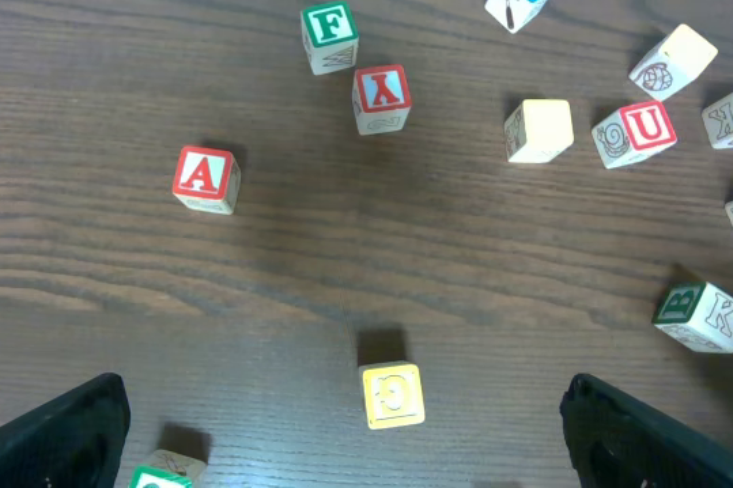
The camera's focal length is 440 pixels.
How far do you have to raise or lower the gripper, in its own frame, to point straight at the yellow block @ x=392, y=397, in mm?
102 millimeters down
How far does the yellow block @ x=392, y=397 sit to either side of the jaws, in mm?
27 millimeters to the right
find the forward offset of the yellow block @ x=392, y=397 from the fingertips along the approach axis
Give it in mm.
101 millimeters
